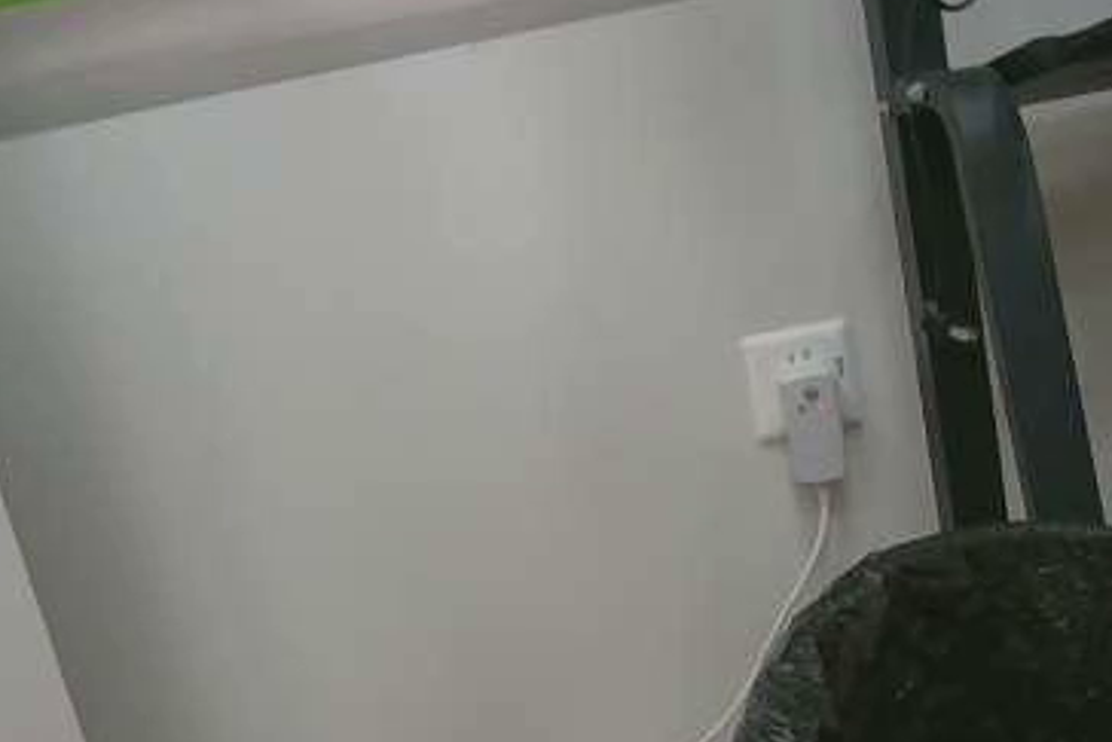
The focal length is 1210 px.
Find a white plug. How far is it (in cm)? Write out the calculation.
Location: (811, 395)
Edges: (806, 368), (820, 483)
Apparent size = √((820 − 806)² + (483 − 368)²) = 116 px
Real size ≈ 9.1 cm
Depth = focal length × real size / apparent size = 1210 × 9.1 / 116 = 94.9 cm
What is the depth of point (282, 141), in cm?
89.9
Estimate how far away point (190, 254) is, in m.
0.91
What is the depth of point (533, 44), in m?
0.90
